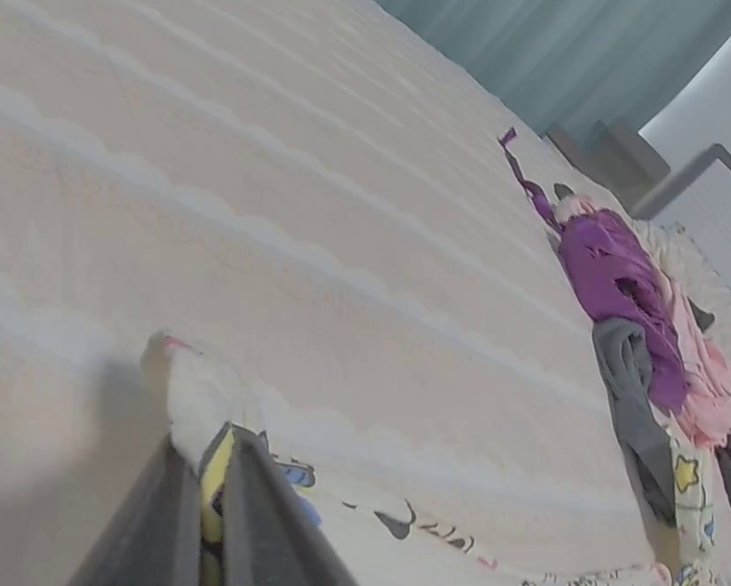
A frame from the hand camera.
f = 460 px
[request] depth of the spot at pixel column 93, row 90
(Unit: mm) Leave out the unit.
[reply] 158
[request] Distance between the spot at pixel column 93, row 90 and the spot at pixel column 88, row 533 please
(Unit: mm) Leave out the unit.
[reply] 168
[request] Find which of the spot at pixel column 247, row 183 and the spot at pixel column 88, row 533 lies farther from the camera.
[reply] spot at pixel column 247, row 183
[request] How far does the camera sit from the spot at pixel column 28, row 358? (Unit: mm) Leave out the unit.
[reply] 94
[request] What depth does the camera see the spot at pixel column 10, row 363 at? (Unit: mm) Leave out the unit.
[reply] 90
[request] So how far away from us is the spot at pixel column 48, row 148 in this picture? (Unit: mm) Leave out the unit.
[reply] 127
